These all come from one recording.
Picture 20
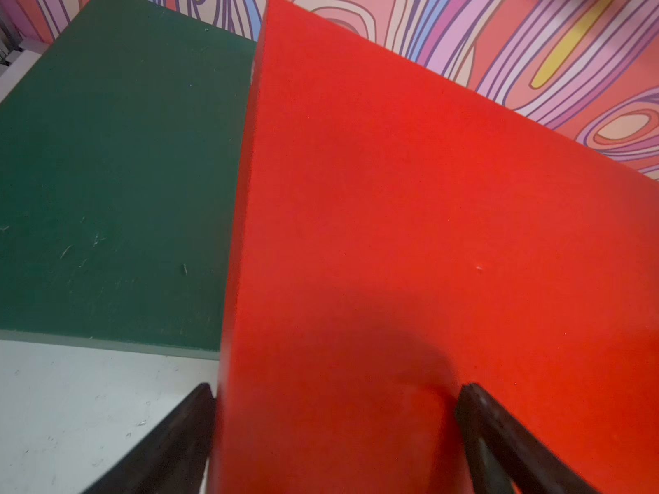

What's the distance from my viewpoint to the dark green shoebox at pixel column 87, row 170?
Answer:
It's 0.219m away.
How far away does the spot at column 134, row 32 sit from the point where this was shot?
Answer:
Its depth is about 0.287m.
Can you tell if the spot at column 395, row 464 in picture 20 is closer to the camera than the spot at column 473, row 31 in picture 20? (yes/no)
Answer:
yes
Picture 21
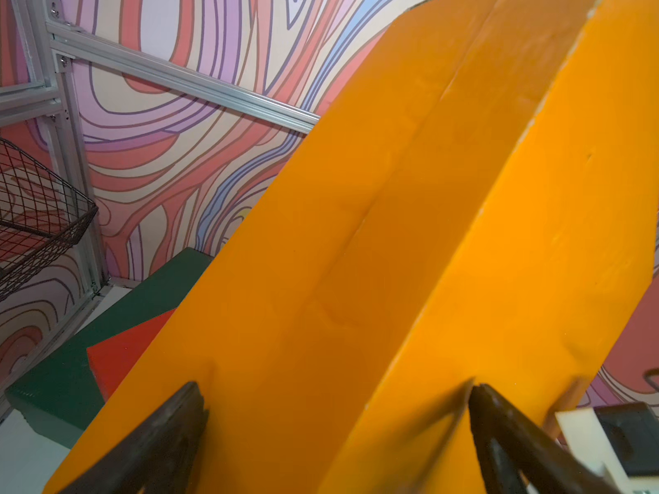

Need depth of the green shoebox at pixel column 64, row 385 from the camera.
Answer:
0.374m, roughly.
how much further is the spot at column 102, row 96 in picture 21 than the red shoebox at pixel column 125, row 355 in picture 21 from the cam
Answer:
The spot at column 102, row 96 in picture 21 is farther by 0.159m.
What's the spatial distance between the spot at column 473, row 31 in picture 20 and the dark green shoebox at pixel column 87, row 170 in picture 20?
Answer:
Somewhere around 0.456m.
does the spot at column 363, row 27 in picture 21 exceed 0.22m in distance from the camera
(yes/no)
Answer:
yes
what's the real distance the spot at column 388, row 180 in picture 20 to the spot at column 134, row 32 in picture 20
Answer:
That's roughly 0.335m.
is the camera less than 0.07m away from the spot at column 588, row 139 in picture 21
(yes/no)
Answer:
no
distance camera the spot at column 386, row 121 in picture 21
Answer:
About 0.108m.
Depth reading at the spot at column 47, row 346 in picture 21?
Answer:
I'd estimate 0.549m.
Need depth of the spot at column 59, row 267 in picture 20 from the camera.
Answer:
That's 0.189m.
